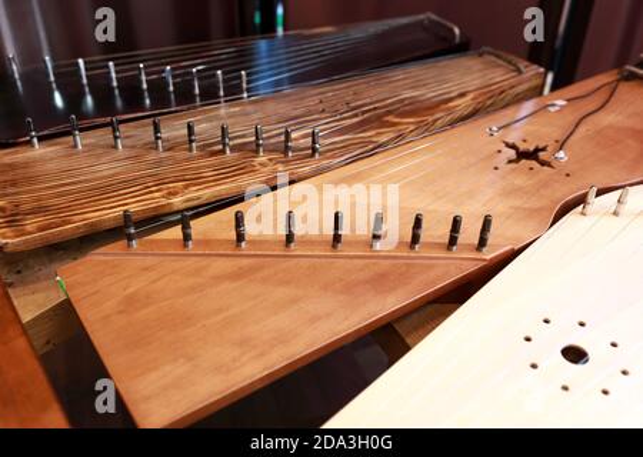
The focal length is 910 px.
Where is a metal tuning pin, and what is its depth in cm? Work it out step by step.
Position in the image: (129, 229)
Edges: (126, 210), (132, 247)
Apparent size = √((132 − 126)² + (247 − 210)²) = 37 px
Physical size ≈ 2.9 cm
Distance = focal length × physical size ÷ apparent size = 910 × 2.9 ÷ 37 = 71.3 cm
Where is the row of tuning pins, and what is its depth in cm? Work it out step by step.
Position in the image: (335, 230)
Edges: (126, 230), (489, 233)
Apparent size = √((489 − 126)² + (233 − 230)²) = 363 px
Physical size ≈ 28.6 cm
Distance = focal length × physical size ÷ apparent size = 910 × 28.6 ÷ 363 = 71.7 cm
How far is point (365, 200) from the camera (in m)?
0.776
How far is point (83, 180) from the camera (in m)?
0.784
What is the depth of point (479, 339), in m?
0.640
